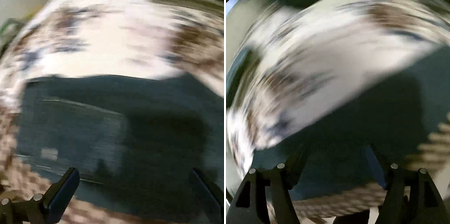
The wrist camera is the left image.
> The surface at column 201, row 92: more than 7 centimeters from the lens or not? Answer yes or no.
yes
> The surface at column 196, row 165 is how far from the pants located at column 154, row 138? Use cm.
7 centimeters
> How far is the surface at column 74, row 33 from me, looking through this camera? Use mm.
300 millimeters
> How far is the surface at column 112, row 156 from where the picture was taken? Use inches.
7 inches
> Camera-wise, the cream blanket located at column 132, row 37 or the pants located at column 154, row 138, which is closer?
the pants
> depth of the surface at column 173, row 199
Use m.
0.13 meters
